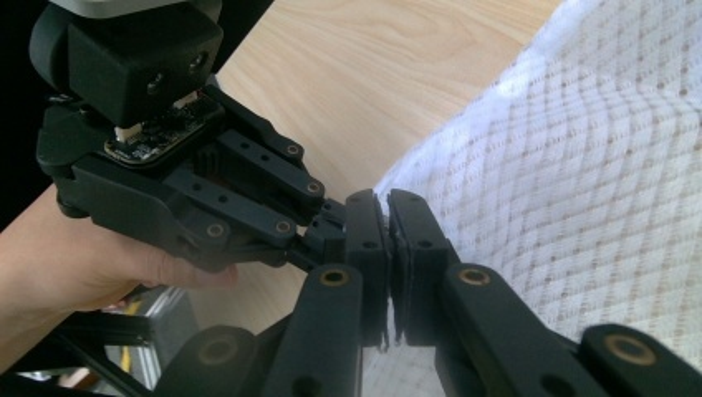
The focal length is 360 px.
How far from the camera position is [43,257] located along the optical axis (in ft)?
0.468

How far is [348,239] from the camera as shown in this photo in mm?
80

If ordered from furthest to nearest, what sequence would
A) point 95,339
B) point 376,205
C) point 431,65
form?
point 95,339
point 431,65
point 376,205

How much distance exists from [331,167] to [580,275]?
15.5 centimetres

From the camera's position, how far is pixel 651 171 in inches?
5.06

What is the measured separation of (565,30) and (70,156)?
0.188m

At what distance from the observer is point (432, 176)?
4.99 inches

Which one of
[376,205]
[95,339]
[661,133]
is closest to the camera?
[376,205]

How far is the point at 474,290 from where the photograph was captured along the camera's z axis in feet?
0.211

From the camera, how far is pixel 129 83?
96 millimetres

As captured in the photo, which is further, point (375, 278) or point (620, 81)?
point (620, 81)

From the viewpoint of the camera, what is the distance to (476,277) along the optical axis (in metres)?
0.069

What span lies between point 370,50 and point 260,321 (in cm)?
20.7

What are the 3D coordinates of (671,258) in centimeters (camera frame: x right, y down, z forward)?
(10.9, 2.1, 12.2)

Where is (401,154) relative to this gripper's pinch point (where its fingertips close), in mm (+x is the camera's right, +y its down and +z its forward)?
(22, -32, 102)

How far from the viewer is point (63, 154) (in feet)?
0.338

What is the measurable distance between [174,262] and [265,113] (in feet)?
0.701

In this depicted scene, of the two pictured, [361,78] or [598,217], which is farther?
[361,78]

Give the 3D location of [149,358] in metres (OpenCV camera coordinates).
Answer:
(-0.760, 0.608, 1.356)

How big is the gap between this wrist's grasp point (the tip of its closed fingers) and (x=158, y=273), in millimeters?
82

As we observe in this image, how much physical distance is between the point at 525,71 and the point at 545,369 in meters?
0.138

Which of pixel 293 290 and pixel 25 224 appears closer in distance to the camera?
pixel 25 224

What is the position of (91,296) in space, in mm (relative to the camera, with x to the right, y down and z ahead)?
(-110, 42, 152)

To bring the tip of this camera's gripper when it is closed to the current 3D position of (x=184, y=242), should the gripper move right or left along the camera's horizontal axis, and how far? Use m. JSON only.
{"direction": "left", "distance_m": 0.059}

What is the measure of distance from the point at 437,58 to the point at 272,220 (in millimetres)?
164

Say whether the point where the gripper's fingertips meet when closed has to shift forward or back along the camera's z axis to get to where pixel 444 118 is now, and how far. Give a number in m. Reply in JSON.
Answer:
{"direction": "forward", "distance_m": 0.094}

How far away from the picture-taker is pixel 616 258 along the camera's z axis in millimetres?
129
